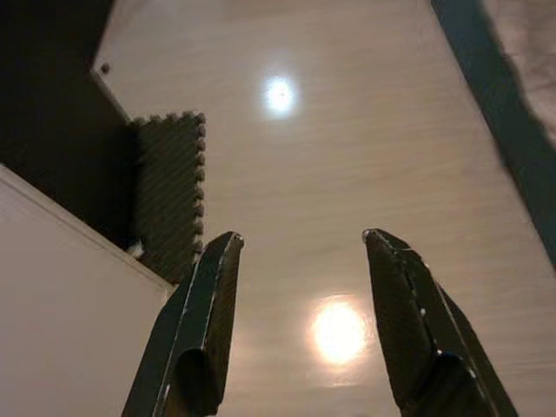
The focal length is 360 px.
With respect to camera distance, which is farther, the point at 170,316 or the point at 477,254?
the point at 477,254

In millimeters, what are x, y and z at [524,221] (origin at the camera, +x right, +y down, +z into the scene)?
(592, 28, 866)

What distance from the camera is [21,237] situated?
1.422 ft

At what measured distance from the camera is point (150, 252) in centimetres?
91.5

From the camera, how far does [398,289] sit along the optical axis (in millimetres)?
84

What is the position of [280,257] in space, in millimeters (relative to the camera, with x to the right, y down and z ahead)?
(-2, 119, 893)

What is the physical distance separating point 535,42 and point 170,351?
0.940 meters

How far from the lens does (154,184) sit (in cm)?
101.0

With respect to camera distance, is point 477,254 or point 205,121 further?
point 205,121

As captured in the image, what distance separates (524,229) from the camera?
0.860 metres

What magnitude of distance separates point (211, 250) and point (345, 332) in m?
0.776

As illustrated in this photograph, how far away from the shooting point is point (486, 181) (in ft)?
3.015

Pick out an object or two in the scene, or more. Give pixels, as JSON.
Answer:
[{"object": "white panel", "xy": [61, 303]}]

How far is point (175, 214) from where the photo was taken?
3.173 ft

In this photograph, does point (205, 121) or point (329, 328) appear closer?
point (329, 328)

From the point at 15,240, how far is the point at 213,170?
0.640 m

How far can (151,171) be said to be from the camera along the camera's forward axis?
103.2 cm

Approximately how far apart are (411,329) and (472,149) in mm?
1031
